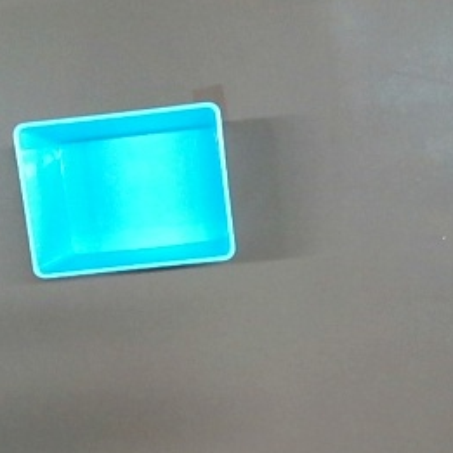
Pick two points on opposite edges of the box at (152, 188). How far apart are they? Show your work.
True span ≈ 15.4 cm
Edges: (23, 203), (229, 180)
Apparent span = √((229 − 23)² + (203 − 180)²) = 207 px
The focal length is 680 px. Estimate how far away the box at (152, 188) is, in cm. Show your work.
Depth = focal length × true span ÷ apparent span = 680 × 15.4 ÷ 207 = 50.6 cm
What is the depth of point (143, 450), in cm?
56.9
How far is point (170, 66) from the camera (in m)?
0.523
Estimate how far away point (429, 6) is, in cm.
51.2
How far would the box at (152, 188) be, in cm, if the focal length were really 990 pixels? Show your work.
Depth = focal length × true span ÷ apparent span = 990 × 15.4 ÷ 207 = 73.7 cm
